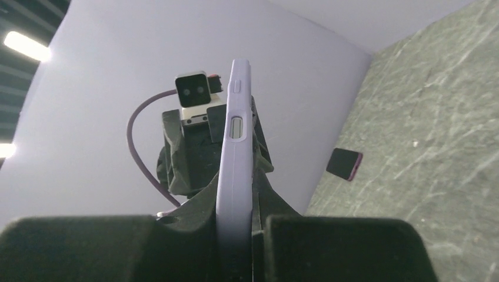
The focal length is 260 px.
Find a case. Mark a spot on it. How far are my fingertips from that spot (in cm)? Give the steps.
Where the fingertips would meet: at (244, 171), depth ≈ 14.9 cm
Case: at (236, 146), depth ≈ 10.5 cm
Forward = object depth - fingertip depth = 10.5 - 14.9 = -4.4 cm
Right of the fingertips ≈ -0.2 cm
Down from the fingertips ≈ -1.6 cm
Total distance = sqrt(forward^2 + right^2 + down^2) = sqrt((-4.4)^2 + (-0.2)^2 + (-1.6)^2) = 4.7 cm
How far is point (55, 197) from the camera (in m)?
0.735
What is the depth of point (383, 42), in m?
0.684
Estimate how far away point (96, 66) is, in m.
0.732
